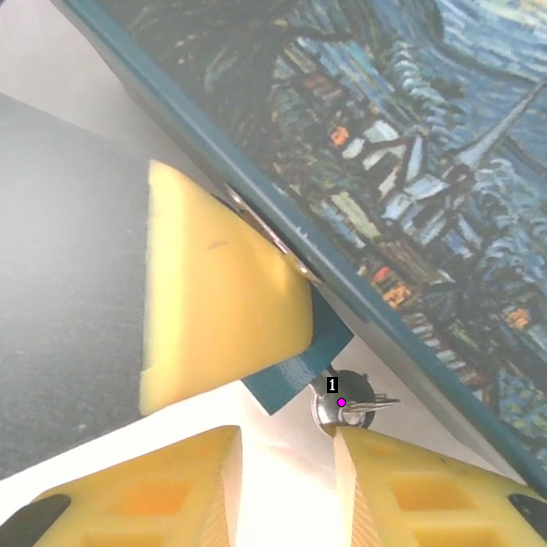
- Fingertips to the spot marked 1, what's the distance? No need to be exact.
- 3cm
